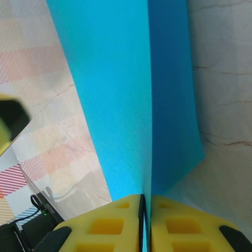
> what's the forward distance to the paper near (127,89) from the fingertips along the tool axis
1.0 inches.
